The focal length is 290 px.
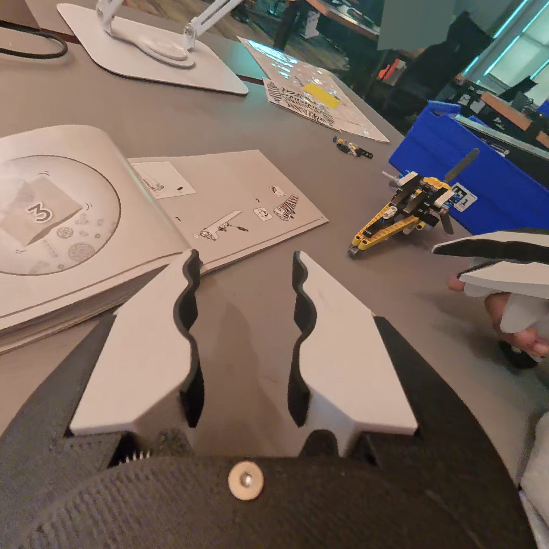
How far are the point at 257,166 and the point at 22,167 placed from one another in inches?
8.82

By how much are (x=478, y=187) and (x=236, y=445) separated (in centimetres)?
52.2

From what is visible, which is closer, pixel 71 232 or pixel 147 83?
pixel 71 232

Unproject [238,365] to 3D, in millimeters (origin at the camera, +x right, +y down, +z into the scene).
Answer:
(-24, 57, 180)

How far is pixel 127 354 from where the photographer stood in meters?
0.075

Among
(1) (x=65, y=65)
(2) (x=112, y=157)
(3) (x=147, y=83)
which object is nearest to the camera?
(2) (x=112, y=157)

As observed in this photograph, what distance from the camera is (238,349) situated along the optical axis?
0.187 m

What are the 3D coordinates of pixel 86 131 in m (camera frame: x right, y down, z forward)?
(-0.131, -0.099, 0.193)

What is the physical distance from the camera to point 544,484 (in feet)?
0.712

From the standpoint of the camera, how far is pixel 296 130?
461 millimetres

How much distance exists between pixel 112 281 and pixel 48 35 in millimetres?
344

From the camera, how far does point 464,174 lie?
491 mm

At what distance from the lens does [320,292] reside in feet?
0.346

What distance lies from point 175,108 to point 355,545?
396 mm

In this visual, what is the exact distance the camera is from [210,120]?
35.5cm

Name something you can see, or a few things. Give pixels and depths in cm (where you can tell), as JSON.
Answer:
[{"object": "white stand", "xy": [159, 47], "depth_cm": 38.8}, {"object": "blue bin", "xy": [490, 190], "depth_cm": 47.8}, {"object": "grey table", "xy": [312, 165], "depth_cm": 40.9}, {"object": "lego model", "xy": [404, 212], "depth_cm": 33.3}, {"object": "black cable", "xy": [0, 51]}, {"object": "open instruction booklet", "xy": [54, 216], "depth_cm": 15.7}]

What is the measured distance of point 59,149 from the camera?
177 millimetres

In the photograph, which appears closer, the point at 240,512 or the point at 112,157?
the point at 240,512
